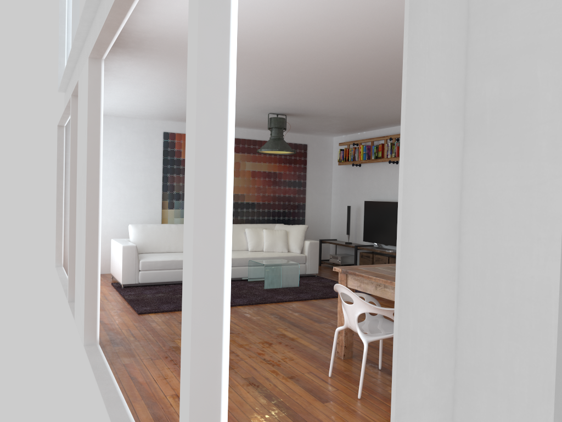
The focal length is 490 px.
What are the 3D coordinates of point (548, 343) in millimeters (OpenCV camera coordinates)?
(273, 135, 498)

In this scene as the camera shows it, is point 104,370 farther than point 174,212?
No

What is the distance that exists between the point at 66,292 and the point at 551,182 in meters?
5.66

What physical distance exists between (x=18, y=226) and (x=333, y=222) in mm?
5660

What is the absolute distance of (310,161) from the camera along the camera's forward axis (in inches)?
371

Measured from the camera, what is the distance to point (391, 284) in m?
3.36

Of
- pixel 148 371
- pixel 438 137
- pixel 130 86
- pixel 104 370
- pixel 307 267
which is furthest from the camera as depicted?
pixel 307 267

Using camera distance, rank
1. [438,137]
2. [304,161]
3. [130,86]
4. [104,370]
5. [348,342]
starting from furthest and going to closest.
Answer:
1. [304,161]
2. [130,86]
3. [348,342]
4. [104,370]
5. [438,137]

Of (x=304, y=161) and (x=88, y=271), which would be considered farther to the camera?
(x=304, y=161)

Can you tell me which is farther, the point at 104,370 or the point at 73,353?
the point at 73,353

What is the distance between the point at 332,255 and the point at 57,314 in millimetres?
4868

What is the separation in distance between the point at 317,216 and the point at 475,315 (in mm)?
8970

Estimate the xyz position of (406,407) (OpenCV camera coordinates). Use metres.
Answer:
(0.15, 0.23, 0.57)

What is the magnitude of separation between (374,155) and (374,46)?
4.45 m

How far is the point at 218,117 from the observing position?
1260mm

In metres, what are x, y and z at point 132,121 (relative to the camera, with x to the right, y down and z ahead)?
(-2.40, -1.45, 7.85)

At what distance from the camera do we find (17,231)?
8.25 m

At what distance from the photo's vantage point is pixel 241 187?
8.76 m

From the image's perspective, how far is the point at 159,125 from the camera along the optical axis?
26.4 ft

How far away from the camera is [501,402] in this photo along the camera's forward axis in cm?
55

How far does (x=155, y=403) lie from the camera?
301 centimetres

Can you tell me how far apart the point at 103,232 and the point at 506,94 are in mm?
7805

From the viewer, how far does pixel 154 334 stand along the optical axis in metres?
4.46
